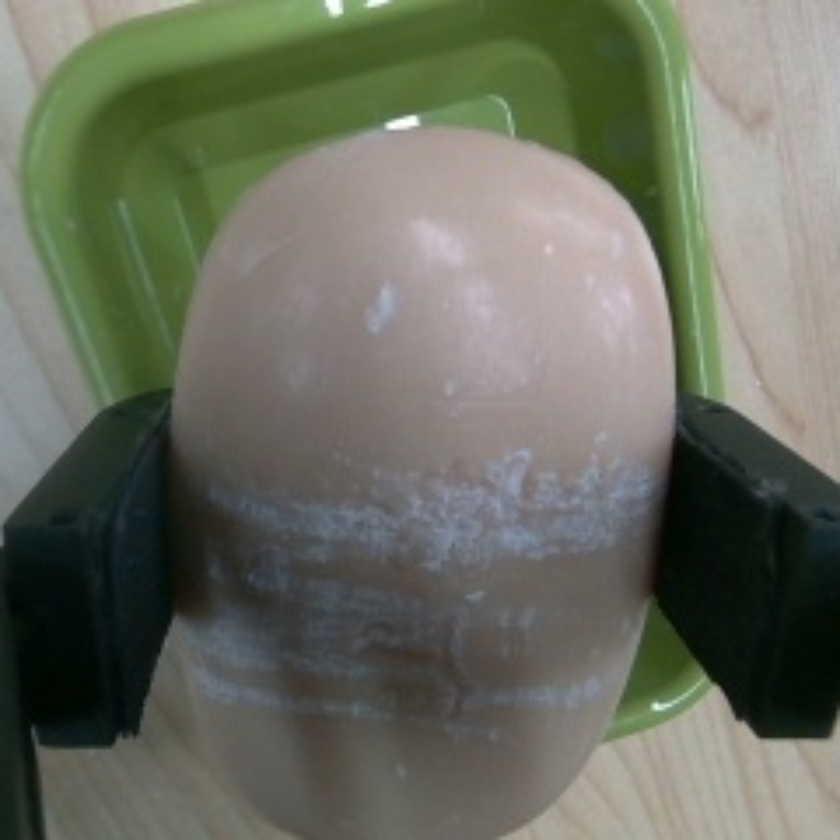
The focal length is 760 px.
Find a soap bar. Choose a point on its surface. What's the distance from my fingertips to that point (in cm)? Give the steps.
Where the fingertips would meet: pixel (426, 463), depth ≈ 11.2 cm
Soap bar: pixel (414, 460), depth ≈ 6.9 cm
Forward = object depth - fingertip depth = 6.9 - 11.2 = -4.3 cm
Right of the fingertips ≈ -0.4 cm
Down from the fingertips ≈ -0.3 cm
Straight-line distance = sqrt(forward^2 + right^2 + down^2) = sqrt((-4.3)^2 + (-0.4)^2 + (-0.3)^2) = 4.3 cm
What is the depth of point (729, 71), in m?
0.144
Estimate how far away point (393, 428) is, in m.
0.068
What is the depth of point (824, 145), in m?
0.152
